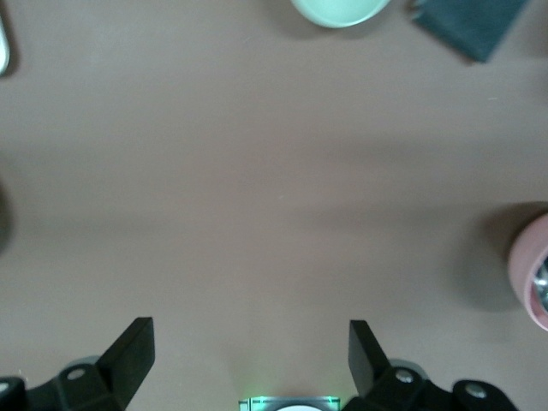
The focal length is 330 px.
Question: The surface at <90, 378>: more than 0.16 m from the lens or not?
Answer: no

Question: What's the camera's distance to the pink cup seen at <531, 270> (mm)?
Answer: 435 mm

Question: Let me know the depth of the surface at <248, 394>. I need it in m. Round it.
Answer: 0.62 m

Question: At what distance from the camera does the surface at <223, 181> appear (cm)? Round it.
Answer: 47 cm

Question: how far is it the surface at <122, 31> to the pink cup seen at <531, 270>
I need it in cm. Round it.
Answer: 61 cm

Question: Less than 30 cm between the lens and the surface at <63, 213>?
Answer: no

